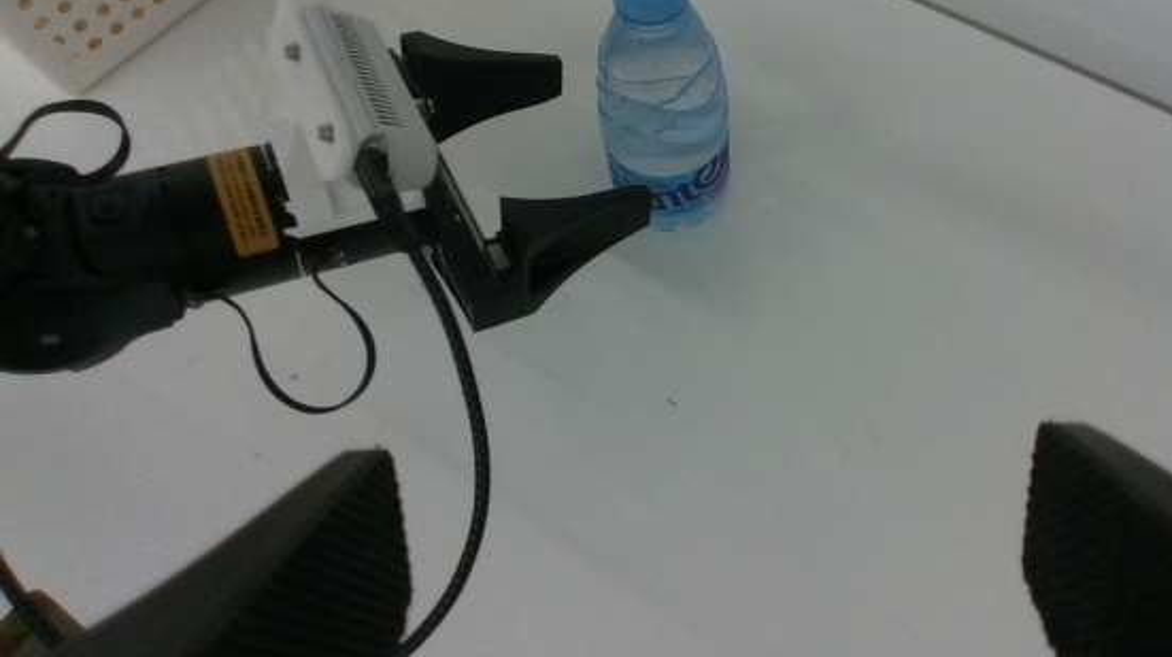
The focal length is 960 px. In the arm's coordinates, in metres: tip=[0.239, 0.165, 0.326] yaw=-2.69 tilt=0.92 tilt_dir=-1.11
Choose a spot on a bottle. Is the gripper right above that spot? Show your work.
Bottle: pixel (660, 73)
Where the gripper would land: below the picture
Error right in the picture ≈ -0.019 m
Error up in the picture ≈ 0.278 m
Picture right, in the arm's axes = (cos(yaw), sin(yaw)) = (cos(-2.69), sin(-2.69)) = (-0.900, -0.436)
Picture up, in the arm's axes = (-sin(yaw), cos(yaw)) = (0.436, -0.900)
Move = error right · picture right + error up · picture up = -0.019 · (-0.900, -0.436) + 0.278 · (0.436, -0.900) = (0.138, -0.242) m
New position = tip + move = (0.239, 0.165) + (0.138, -0.242) = (0.377, -0.077) m
Length of the move = √(0.138² + (-0.242)²) = 0.279 m
Lined up (within 0.02 m)? 0.279 ≥ 0.02, so no
